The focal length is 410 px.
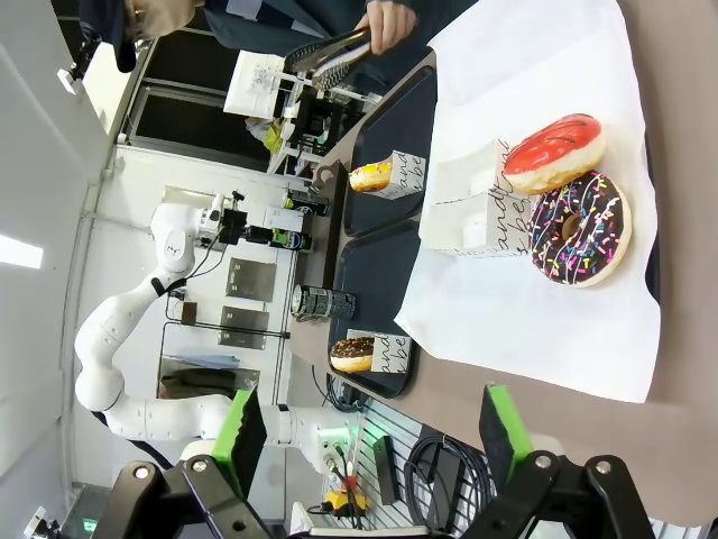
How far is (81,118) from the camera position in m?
2.122

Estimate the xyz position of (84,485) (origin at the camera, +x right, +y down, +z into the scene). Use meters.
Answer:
(-2.494, 1.890, 2.888)

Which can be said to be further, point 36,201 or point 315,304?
point 36,201

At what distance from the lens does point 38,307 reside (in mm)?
2193

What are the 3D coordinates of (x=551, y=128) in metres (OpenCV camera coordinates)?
(0.158, -0.123, 0.285)

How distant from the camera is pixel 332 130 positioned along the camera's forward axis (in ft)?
9.037

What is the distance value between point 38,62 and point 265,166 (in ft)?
6.997

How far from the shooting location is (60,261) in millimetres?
2404

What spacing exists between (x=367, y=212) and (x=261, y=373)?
9.847 ft

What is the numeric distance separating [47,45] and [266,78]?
1.522m

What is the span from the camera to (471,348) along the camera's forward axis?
40.8cm

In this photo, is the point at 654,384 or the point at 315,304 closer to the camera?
the point at 654,384

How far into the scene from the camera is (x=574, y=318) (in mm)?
302

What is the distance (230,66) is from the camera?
3.119m

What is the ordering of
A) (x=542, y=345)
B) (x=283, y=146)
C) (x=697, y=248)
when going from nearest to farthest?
(x=697, y=248) < (x=542, y=345) < (x=283, y=146)

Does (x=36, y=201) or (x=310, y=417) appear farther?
(x=36, y=201)

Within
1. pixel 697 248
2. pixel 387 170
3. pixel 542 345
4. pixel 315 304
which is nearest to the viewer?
pixel 697 248

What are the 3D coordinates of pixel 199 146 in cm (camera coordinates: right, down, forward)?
(-128.7, -113.4, 313.9)

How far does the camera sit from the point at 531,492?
0.080 m

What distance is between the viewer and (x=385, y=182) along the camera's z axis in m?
0.588

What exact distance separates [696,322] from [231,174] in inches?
135.94

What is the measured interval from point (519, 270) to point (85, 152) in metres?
2.994

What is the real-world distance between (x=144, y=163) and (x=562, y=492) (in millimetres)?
3592
